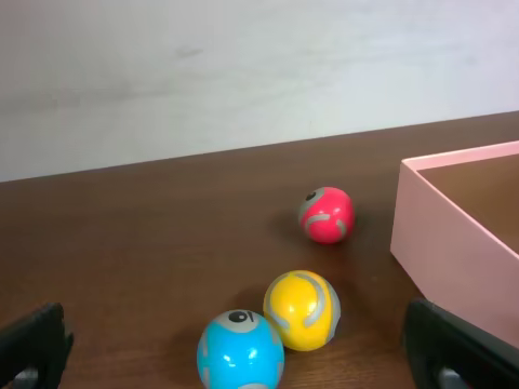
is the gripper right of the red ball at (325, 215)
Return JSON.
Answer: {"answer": false}
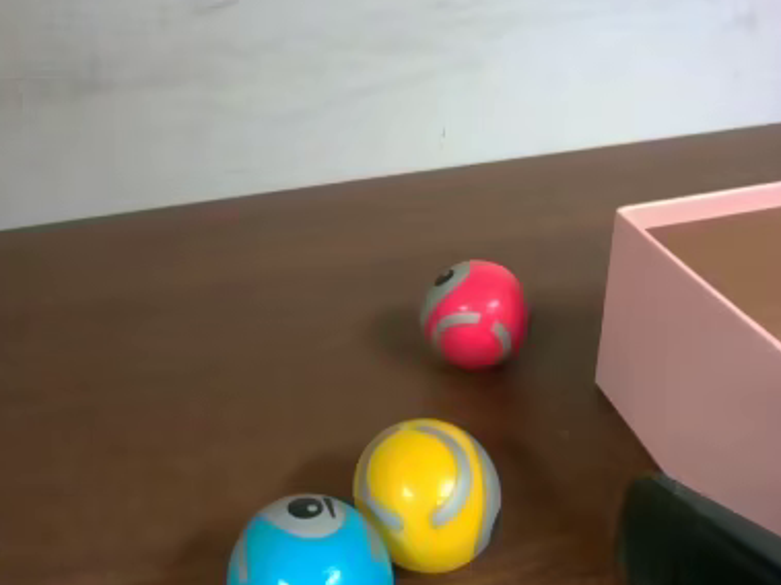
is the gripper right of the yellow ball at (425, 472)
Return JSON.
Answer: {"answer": false}
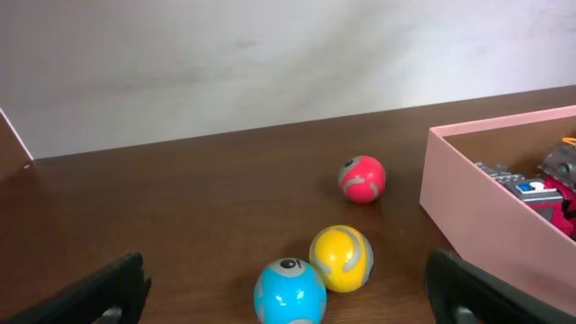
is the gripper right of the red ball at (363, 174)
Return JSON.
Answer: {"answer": false}
